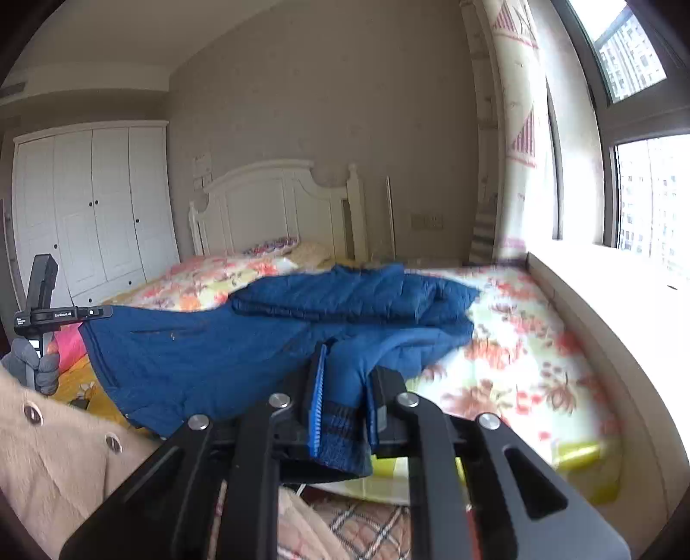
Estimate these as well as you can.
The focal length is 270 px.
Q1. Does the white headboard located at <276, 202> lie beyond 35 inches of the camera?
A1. Yes

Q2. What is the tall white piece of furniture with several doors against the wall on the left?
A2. A wardrobe

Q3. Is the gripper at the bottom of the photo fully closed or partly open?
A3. Partly open

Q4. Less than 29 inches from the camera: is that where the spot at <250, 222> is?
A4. No

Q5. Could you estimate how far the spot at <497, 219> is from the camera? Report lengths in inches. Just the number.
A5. 25

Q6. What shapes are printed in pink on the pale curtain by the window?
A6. Triangles

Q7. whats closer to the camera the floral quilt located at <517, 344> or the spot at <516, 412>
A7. spot at <516, 412>

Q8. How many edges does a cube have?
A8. Twelve

